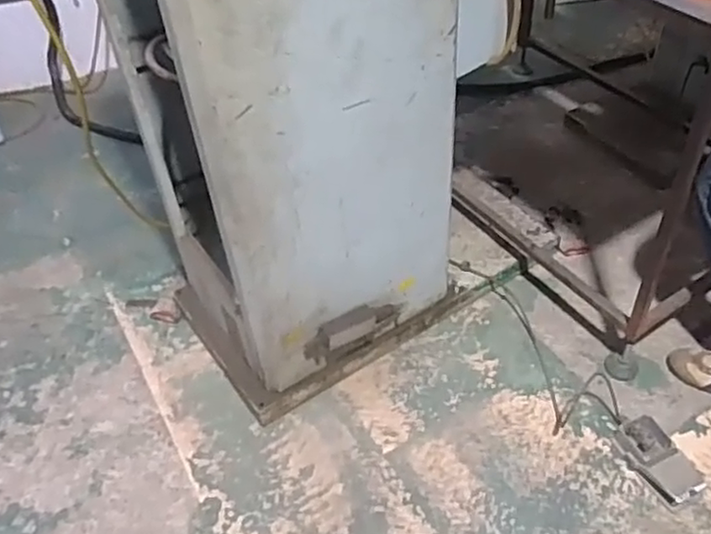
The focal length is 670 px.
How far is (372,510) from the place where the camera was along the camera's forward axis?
1284 millimetres

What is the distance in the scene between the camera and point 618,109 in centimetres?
220.3

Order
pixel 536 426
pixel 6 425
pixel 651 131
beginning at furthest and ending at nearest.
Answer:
pixel 651 131
pixel 6 425
pixel 536 426

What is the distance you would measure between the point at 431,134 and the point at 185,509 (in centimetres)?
85.2

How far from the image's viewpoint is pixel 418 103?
118.4 centimetres

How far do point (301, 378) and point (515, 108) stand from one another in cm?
132.8

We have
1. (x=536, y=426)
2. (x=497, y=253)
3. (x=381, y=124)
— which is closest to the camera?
(x=381, y=124)

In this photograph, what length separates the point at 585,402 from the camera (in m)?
1.367

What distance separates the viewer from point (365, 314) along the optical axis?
1.424m

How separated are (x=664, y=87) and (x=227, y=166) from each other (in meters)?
1.678

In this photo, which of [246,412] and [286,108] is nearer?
[286,108]

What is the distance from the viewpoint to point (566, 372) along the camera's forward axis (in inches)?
57.79

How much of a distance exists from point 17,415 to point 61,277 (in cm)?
42.2

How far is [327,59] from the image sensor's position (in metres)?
1.021

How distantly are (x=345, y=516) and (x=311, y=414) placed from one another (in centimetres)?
24.0

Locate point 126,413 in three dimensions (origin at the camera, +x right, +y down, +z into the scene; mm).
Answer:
(-475, 309, 1501)

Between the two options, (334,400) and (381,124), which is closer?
(381,124)

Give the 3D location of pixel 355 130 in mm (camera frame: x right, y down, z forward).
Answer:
(3, -231, 1138)

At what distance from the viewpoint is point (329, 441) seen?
139.7 cm

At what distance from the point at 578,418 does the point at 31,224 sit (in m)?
1.521

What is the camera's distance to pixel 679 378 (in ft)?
4.583

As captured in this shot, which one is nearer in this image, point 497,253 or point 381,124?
point 381,124

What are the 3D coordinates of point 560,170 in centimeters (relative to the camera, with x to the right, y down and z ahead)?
(63.1, -29.8, 197.9)
